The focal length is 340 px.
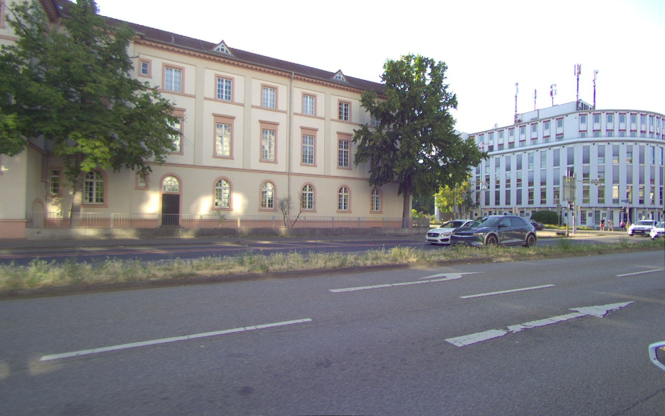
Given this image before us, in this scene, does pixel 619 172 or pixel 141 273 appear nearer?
pixel 141 273

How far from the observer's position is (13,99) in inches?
617

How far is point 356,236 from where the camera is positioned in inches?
928

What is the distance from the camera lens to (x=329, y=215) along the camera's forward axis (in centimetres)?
3021

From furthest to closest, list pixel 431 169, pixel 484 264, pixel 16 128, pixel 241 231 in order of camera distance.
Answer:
pixel 431 169
pixel 241 231
pixel 16 128
pixel 484 264

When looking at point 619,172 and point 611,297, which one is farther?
point 619,172

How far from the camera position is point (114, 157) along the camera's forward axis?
2053 cm

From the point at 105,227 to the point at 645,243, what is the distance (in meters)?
28.8

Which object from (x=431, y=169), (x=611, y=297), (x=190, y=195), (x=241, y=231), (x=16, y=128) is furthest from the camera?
(x=431, y=169)

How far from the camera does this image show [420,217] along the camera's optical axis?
30.9 meters

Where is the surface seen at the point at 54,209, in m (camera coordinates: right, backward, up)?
(-17.01, -20.66, 0.06)

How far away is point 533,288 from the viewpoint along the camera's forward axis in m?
6.99

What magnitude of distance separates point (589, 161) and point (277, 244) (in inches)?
2748

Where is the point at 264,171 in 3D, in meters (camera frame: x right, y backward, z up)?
(-5.69, -27.35, 3.00)

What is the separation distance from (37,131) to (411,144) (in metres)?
22.4

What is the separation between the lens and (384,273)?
8.47 m

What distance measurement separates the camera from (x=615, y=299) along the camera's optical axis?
6.10 meters

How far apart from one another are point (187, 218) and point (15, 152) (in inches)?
427

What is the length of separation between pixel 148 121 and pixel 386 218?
2203cm

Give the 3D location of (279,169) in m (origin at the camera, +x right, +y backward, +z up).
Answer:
(-4.55, -28.09, 3.28)

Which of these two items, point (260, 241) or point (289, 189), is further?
point (289, 189)

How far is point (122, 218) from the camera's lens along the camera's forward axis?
22.3 m

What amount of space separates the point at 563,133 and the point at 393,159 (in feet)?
195
